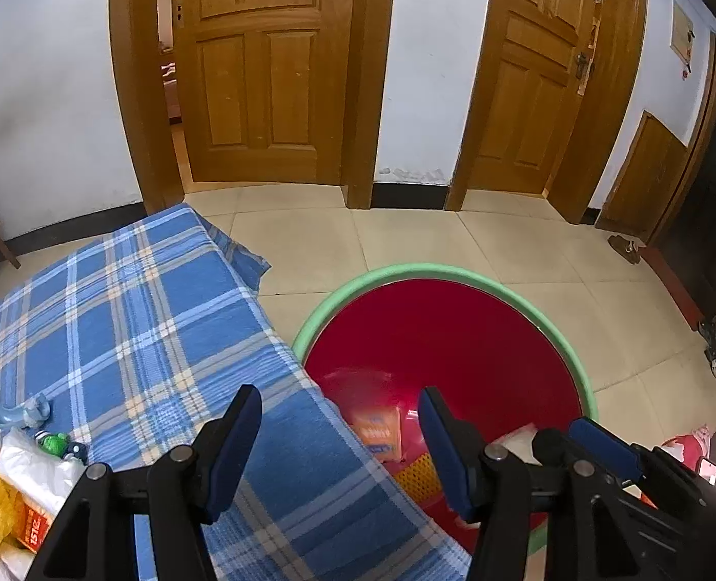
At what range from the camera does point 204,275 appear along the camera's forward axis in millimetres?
229

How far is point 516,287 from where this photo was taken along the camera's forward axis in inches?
43.45

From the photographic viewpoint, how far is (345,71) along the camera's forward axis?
105.9 centimetres

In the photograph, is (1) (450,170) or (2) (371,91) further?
(1) (450,170)

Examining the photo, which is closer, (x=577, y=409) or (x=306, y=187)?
(x=577, y=409)

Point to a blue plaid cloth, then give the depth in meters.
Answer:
[152, 308], 0.200 meters

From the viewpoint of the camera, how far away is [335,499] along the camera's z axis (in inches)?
5.10

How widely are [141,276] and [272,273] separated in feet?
2.69

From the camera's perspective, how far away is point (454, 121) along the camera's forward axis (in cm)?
109.6

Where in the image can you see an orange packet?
(377, 429)

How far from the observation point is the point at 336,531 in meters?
0.12

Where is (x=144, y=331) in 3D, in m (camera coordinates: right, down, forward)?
(-0.151, 0.027, 0.185)

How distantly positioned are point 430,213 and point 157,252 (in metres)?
1.28

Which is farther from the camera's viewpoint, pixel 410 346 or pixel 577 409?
pixel 410 346

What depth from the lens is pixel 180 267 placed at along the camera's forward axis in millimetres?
234

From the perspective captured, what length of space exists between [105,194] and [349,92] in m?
1.13

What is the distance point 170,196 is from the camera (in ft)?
3.90

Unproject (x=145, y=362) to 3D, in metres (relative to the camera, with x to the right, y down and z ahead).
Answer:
(-0.138, 0.045, 0.168)

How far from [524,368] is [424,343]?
108mm
